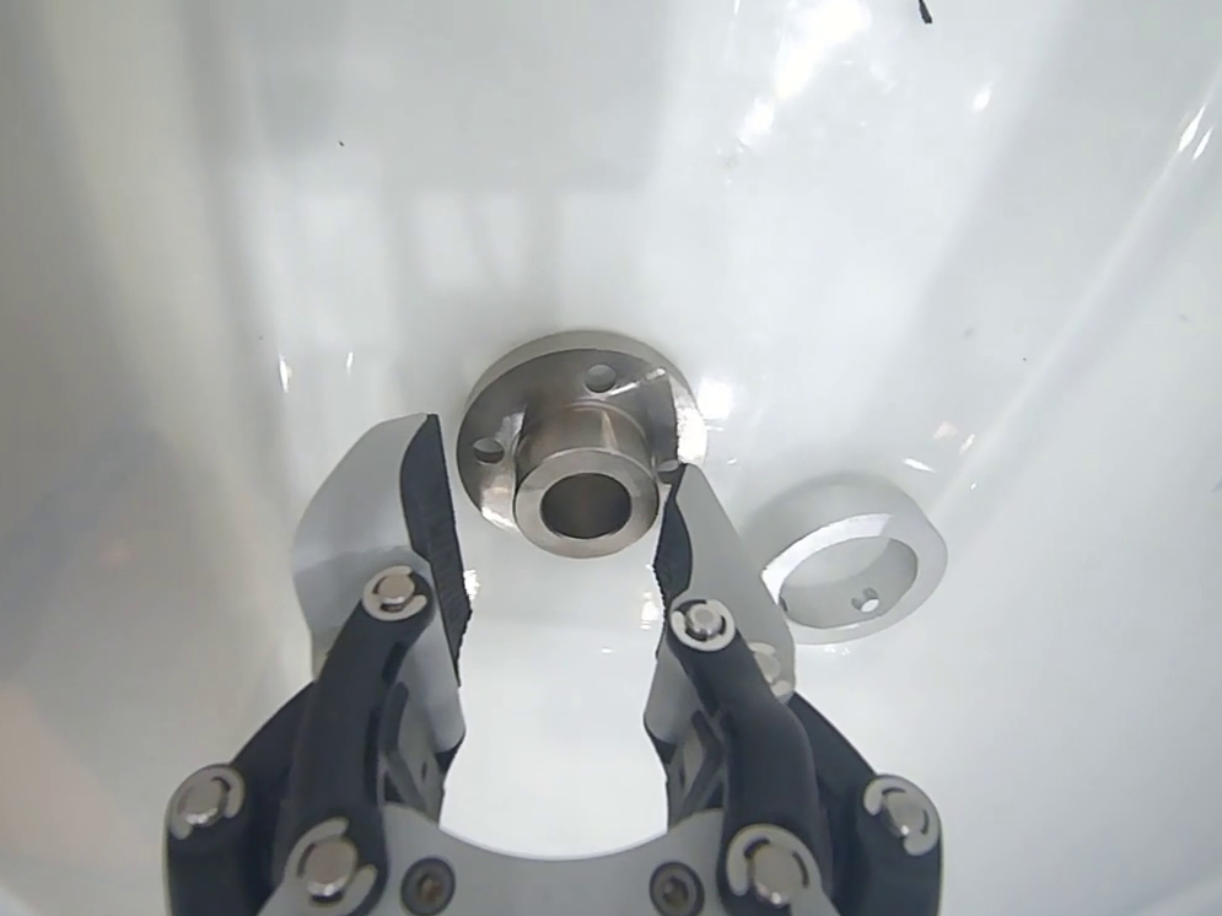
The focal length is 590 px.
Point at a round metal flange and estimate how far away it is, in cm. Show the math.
Location: (574, 432)
Edges: (509, 529), (645, 346)
Size in pixels = sqrt((645 - 509)**2 + (529 - 346)**2) = 228 px
Actual size ~ 4.8 cm
Depth = focal length * actual size / size in pixels = 590 * 4.8 / 228 = 12.4 cm
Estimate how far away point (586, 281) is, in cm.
11.6
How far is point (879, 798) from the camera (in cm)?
7.2
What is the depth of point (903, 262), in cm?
11.5
